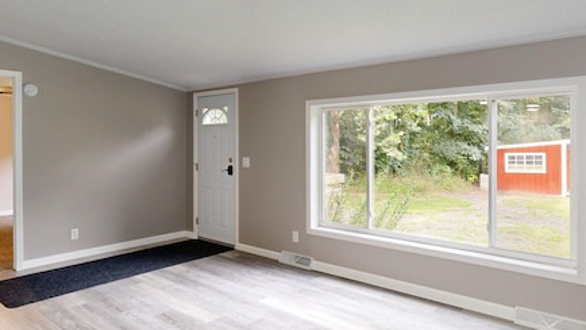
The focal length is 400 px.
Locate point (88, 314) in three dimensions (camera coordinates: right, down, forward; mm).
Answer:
(-1614, 1174, 3262)

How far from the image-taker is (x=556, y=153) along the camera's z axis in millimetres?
3002

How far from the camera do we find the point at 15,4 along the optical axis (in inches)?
128

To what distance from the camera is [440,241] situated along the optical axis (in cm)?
363

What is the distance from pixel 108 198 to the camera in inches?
199

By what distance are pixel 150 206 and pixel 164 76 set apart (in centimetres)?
177

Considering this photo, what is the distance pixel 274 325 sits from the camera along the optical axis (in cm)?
307

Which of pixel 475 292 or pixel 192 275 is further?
pixel 192 275

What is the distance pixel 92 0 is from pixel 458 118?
3155 mm

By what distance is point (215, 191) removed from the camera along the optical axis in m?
5.52

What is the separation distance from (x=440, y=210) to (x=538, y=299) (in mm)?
1021

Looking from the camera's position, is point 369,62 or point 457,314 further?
point 369,62

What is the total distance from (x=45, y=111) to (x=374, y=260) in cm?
392

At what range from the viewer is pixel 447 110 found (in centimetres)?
354

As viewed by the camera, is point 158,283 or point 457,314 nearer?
point 457,314

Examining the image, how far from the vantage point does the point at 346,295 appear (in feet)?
11.9

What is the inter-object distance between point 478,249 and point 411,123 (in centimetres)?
128

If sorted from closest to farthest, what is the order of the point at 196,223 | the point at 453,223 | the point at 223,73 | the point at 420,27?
the point at 420,27, the point at 453,223, the point at 223,73, the point at 196,223

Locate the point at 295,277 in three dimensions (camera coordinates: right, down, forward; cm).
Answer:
(3, 114, 411)

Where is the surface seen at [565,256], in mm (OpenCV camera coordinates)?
(2082, 693, 3007)

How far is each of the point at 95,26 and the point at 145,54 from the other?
776mm

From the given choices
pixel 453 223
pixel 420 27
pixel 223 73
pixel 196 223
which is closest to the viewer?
pixel 420 27

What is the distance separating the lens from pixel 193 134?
5.83 metres
